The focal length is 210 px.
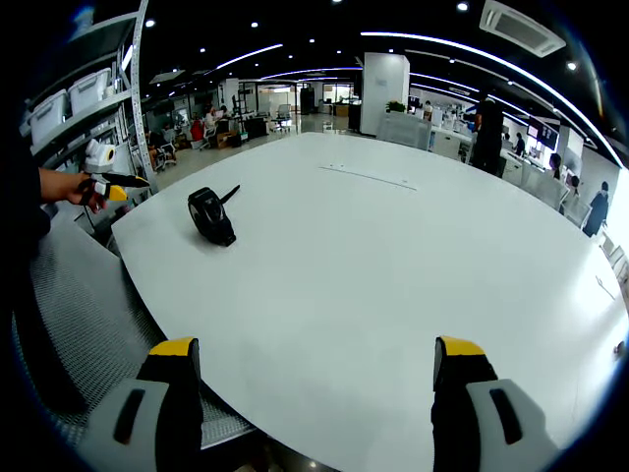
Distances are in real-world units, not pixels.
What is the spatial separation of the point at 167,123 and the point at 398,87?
251.43 inches

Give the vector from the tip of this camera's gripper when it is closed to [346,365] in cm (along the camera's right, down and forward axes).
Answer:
(2.6, 6.3, 5.9)

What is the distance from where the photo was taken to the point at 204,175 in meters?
0.627

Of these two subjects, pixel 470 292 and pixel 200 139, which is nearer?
pixel 470 292

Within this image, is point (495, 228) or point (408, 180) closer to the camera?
point (495, 228)

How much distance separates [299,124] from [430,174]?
526.7 centimetres

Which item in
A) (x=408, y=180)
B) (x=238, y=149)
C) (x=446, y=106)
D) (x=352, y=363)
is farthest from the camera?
(x=446, y=106)

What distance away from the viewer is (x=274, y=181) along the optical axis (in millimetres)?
539

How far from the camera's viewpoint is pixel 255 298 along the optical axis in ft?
0.824

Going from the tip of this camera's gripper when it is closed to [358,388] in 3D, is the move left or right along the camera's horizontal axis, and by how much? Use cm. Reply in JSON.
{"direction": "right", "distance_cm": 3.6}

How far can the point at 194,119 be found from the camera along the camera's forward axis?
4.128 metres

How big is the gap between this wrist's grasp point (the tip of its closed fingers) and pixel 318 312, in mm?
113

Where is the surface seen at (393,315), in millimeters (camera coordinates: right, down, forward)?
(92, 88, 229)

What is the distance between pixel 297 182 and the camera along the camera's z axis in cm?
52.9

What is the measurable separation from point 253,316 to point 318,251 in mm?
141

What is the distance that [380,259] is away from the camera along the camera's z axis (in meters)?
0.304

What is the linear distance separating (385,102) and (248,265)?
5.691 meters

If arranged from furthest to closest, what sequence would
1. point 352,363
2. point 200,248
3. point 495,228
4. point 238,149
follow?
point 238,149 > point 495,228 > point 200,248 > point 352,363

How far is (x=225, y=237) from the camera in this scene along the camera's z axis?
327 millimetres

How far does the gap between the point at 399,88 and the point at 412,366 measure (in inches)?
230.75

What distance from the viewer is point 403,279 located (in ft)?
0.890

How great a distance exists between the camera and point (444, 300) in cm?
23.9

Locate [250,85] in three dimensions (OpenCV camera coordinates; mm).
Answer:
(-2044, -4786, 4722)

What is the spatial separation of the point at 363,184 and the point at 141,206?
2.269ft

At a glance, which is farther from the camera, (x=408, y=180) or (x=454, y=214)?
(x=408, y=180)

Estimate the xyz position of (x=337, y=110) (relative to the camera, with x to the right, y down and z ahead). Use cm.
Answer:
(59.6, -391.8, 525.3)

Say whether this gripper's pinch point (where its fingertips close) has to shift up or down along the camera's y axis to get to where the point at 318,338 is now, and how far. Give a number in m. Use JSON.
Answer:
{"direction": "down", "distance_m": 0.043}
